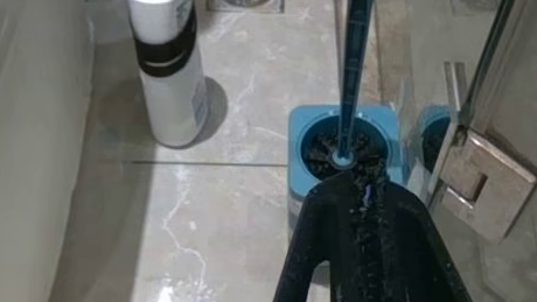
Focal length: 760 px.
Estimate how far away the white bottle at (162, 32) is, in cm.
66.5
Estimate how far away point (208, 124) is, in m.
0.795
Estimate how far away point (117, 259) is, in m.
0.724
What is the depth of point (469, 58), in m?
0.449
